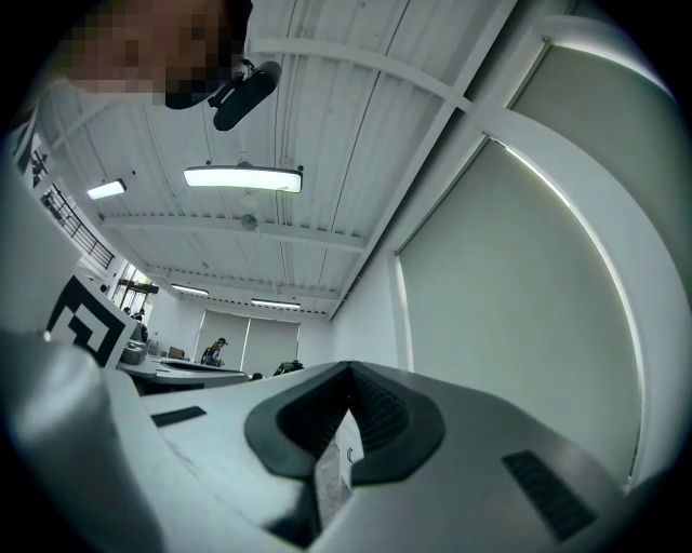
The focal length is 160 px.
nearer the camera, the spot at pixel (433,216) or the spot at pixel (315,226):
the spot at pixel (433,216)
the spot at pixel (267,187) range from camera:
1.27 meters
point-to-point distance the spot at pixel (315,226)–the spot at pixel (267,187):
0.94 meters
